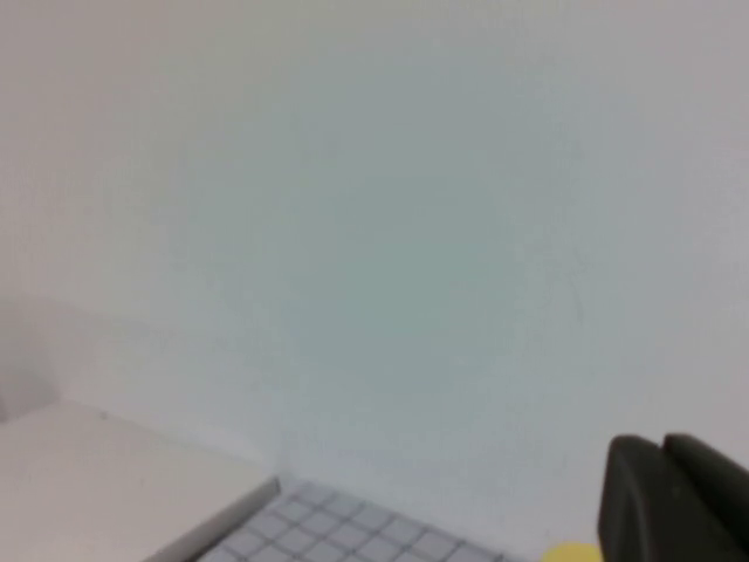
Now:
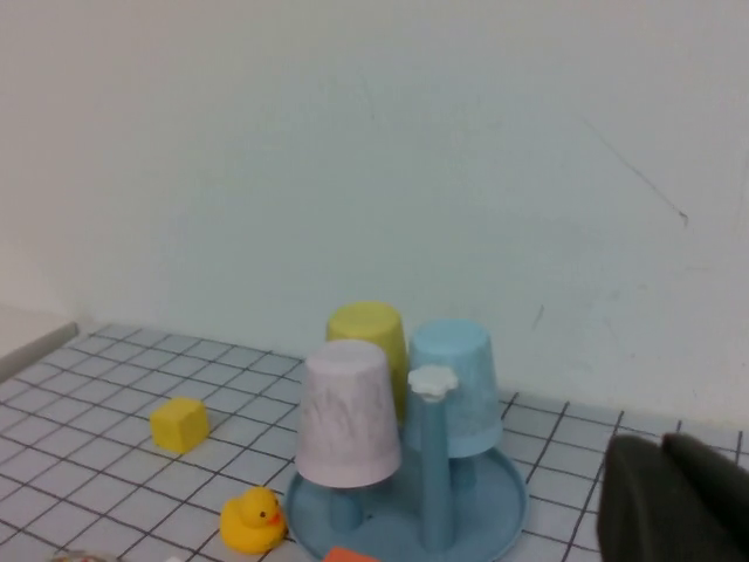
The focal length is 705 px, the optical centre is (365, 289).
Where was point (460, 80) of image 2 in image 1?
[696, 330]
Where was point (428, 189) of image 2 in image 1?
[658, 431]
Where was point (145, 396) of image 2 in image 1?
out of view
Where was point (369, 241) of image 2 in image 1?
[589, 473]
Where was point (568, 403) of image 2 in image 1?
out of view
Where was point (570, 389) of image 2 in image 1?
out of view
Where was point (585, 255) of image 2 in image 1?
out of view
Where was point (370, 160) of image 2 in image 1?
[591, 394]
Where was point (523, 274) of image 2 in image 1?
out of view
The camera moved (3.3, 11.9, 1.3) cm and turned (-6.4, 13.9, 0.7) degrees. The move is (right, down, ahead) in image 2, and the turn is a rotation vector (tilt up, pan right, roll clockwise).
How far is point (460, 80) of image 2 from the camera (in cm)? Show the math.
Match in image 1: (696, 330)
Lens distortion: small
Corrected for the turn = (696, 330) rotated by (6.4, -13.9, -0.7) degrees = (505, 248)
Disparity in y = 248 - 80 = 168 px
Pixels from centre = 248 - 289 = -41 px
Depth = (focal length * move down - pixels from centre * move ahead) / disparity = (705 * 11.9 - (-41) * 1.3) / 168 = (8389.5 - (-53.3)) / 168 = 8442.8 / 168 = 50.3 cm
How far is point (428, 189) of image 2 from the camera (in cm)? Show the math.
Match in image 1: (658, 431)
Lens distortion: small
Corrected for the turn = (658, 431) rotated by (6.4, -13.9, -0.7) degrees = (471, 341)
Disparity in y = 341 - 189 = 152 px
Pixels from centre = 341 - 289 = 52 px
Depth = (focal length * move down - pixels from centre * move ahead) / disparity = (705 * 11.9 - 52 * 1.3) / 152 = (8389.5 - 67.6) / 152 = 8321.9 / 152 = 54.7 cm
